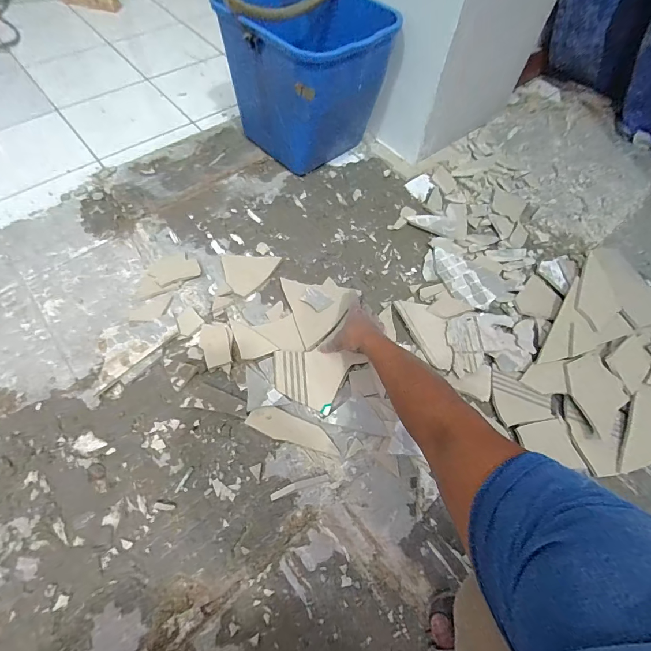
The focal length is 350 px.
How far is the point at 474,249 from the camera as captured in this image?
34.50 inches

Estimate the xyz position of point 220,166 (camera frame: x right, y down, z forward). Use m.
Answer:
(-0.297, -0.448, 0.995)

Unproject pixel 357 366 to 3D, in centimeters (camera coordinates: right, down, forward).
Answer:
(6.5, 8.3, 71.9)

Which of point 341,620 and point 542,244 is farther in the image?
point 542,244

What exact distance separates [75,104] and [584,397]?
62.48 inches

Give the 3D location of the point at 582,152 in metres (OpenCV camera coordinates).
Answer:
(0.794, -0.536, 1.090)

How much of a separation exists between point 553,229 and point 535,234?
5.3cm

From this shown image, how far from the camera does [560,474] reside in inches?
10.93

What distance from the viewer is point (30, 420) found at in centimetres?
64.7

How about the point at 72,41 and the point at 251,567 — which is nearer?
the point at 251,567

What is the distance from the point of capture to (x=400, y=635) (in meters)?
0.521

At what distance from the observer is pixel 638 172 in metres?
1.039

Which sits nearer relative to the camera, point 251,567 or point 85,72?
point 251,567

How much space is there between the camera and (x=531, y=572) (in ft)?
0.684

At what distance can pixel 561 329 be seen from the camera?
2.448 feet

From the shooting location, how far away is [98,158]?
0.994 metres

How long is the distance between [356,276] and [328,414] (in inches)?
13.37

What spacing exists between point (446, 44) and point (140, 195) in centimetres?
81.2

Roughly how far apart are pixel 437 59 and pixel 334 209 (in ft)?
1.314

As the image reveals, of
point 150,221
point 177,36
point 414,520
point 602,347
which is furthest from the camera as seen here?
point 177,36

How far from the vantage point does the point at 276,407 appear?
670 millimetres

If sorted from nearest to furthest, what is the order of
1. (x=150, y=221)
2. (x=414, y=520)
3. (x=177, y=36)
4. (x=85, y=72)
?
(x=414, y=520)
(x=150, y=221)
(x=85, y=72)
(x=177, y=36)

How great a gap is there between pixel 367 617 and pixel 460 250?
0.762 metres
